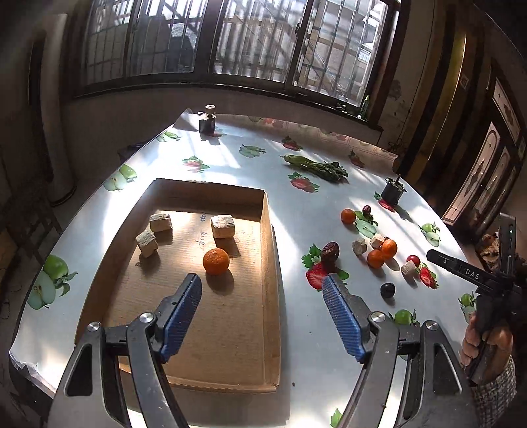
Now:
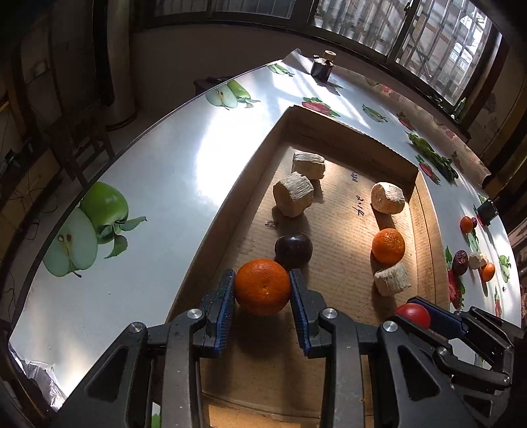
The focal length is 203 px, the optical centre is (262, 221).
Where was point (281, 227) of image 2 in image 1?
[144, 265]
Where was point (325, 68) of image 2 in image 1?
[208, 122]
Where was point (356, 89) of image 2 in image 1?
[241, 131]
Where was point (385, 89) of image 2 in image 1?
[268, 121]
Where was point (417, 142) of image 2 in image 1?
[293, 161]
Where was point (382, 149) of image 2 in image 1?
[226, 188]
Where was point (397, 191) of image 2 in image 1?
[226, 219]
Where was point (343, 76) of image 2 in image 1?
[230, 122]
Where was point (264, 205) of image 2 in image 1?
[135, 254]
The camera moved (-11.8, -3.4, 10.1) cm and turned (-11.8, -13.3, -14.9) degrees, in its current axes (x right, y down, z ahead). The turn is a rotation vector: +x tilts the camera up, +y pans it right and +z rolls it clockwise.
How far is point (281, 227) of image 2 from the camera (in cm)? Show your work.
Same point in image 1: (144, 265)
Lens distortion: too large to triangulate
Depth by eye ≈ 16.3 cm
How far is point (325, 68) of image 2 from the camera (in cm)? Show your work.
Same point in image 1: (208, 122)
Lens distortion: too large to triangulate
Depth by eye ≈ 42.6 cm
